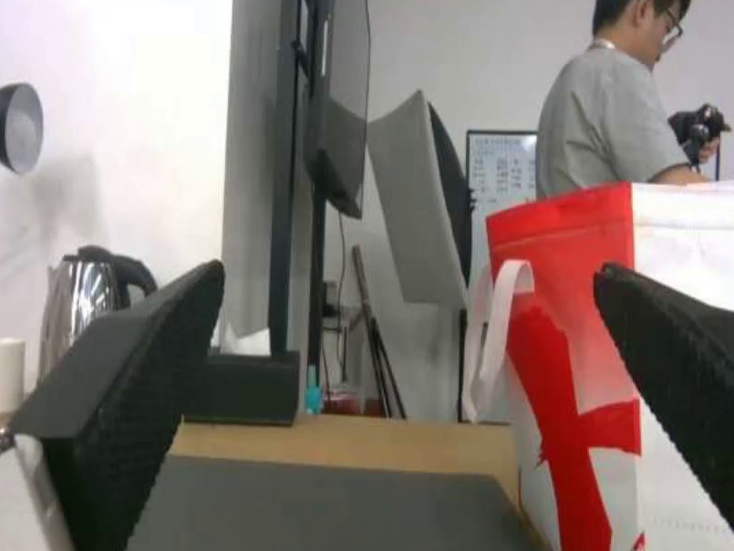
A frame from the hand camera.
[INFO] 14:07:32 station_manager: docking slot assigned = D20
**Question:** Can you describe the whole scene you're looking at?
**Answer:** I'm looking across a tabletop in a white-walled room, with my two dark gripper fingers at the left and right. A shiny metal kettle is on the left and a red and white bag with white handles is on the right. Behind them are screens on stands, a whiteboard with writing, and a person in a grey shirt holding a black device.

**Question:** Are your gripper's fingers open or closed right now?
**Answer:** Open, with a wide gap

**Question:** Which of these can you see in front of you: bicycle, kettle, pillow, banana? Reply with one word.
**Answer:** Kettle

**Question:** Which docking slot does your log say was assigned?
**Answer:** Slot D20

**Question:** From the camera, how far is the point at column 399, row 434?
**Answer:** 0.84m.

